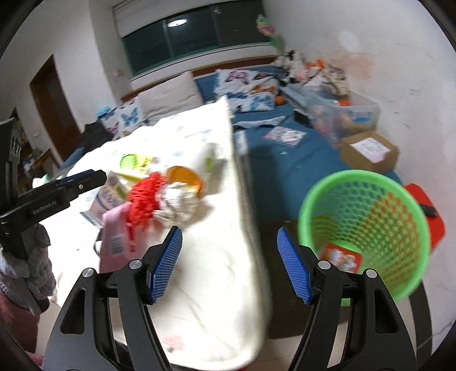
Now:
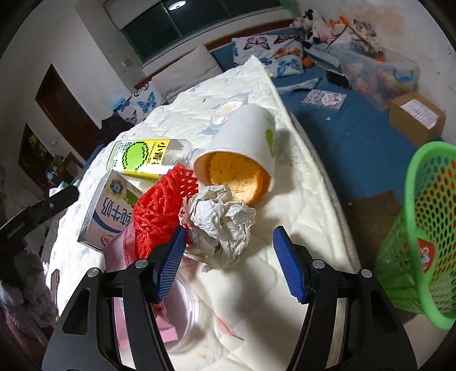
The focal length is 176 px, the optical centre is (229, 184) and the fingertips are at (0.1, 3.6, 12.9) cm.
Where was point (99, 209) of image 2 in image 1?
[100, 194]
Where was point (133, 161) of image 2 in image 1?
[127, 166]
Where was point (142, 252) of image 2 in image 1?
[132, 218]
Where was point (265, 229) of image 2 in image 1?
[200, 211]
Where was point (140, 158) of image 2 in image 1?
[131, 165]
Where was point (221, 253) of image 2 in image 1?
[178, 218]
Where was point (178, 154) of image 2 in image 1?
[156, 167]
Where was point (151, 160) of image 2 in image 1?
[139, 167]
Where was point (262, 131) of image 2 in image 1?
[203, 158]
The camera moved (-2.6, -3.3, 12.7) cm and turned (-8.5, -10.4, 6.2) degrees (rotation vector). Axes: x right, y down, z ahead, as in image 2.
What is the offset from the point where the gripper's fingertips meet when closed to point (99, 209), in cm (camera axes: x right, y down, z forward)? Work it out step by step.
In image 1: (100, 194)
Lens distortion: too large to triangulate
Estimated depth ≈ 16.8 cm
Right of the camera ≈ -15.7 cm
Down from the camera ≈ 3.1 cm
From the fingertips = (right, down, depth) - fingertips = (-15.7, 3.1, 16.8) - (0.1, 3.6, 12.9) = (-15.8, -0.5, 3.9) cm
Between the fingers? no
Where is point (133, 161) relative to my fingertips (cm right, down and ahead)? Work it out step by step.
In image 1: (127, 166)
Lens distortion: too large to triangulate
Estimated depth ≈ 20.2 cm
Right of the camera ≈ -12.4 cm
Down from the camera ≈ -3.0 cm
From the fingertips = (right, down, depth) - fingertips = (-12.4, -3.0, 20.2) - (0.1, 3.6, 12.9) = (-12.5, -6.6, 7.3) cm
Between the fingers? no
